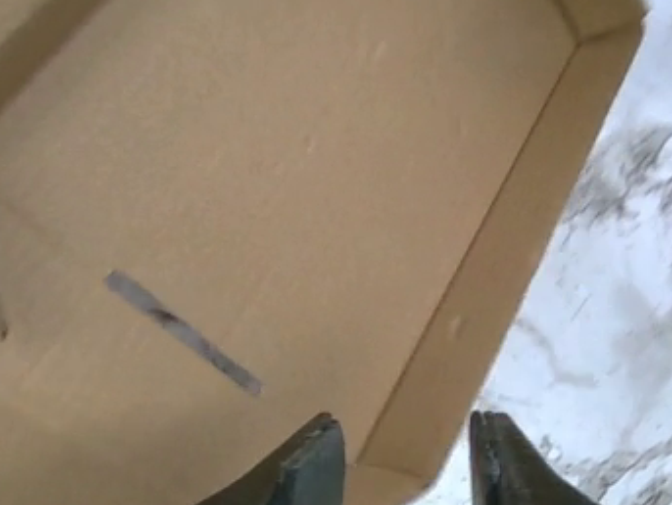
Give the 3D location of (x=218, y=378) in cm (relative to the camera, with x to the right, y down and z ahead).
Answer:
(-3.0, 3.3, 20.0)

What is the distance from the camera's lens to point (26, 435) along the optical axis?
0.168 meters

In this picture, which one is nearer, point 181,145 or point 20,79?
point 20,79

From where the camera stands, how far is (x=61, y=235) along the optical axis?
181 millimetres

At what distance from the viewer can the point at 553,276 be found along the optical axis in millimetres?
347

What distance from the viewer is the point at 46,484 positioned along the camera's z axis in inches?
6.61

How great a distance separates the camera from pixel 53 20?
18.1cm

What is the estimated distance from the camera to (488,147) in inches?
10.58

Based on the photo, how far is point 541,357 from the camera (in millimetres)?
333

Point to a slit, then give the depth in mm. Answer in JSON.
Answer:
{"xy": [183, 331], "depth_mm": 196}

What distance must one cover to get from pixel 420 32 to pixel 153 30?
0.295 feet

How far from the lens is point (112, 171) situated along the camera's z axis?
191 millimetres

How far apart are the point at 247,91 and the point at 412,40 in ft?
0.213

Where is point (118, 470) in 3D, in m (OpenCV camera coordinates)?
(-0.049, 0.050, 0.179)

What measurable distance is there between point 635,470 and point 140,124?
10.48 inches

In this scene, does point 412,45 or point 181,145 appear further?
point 412,45

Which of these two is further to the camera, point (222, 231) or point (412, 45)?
point (412, 45)

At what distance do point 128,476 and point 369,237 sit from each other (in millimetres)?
98
